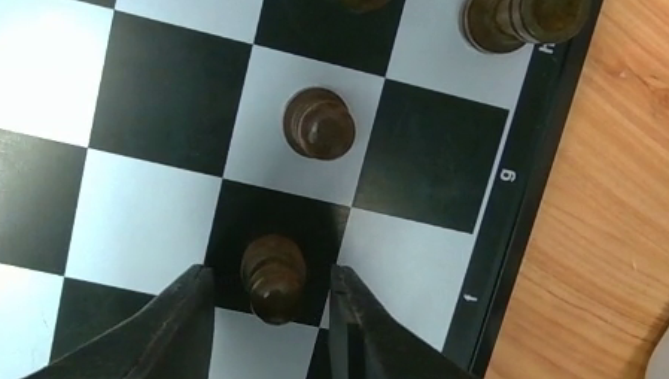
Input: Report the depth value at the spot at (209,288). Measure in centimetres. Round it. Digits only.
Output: 14
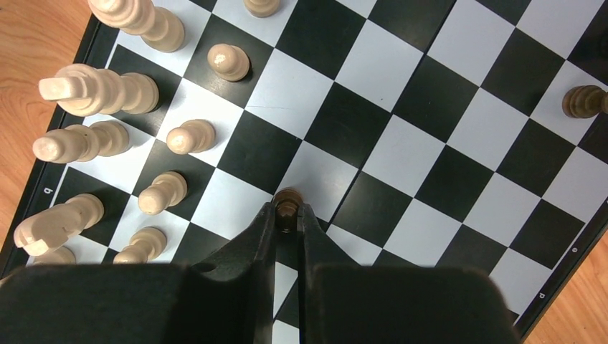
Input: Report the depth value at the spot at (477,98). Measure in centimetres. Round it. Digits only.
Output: 15
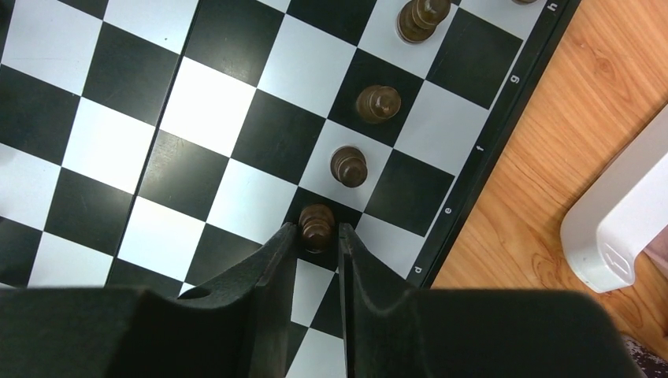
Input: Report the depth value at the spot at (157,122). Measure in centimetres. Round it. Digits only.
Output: 14
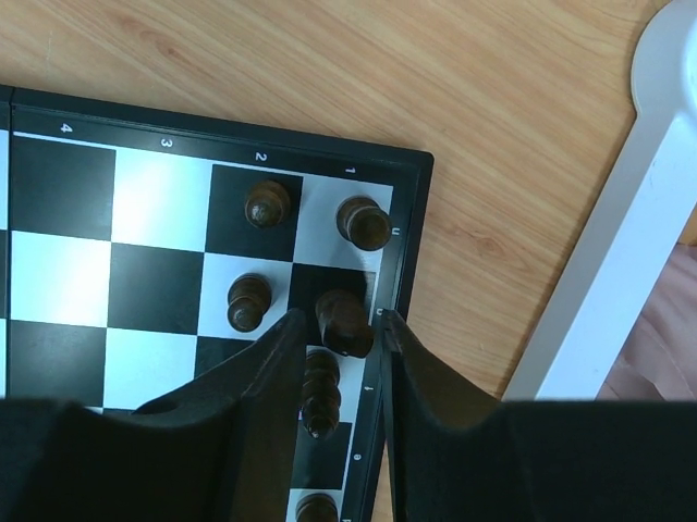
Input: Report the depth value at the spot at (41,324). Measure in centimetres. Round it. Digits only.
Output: 17
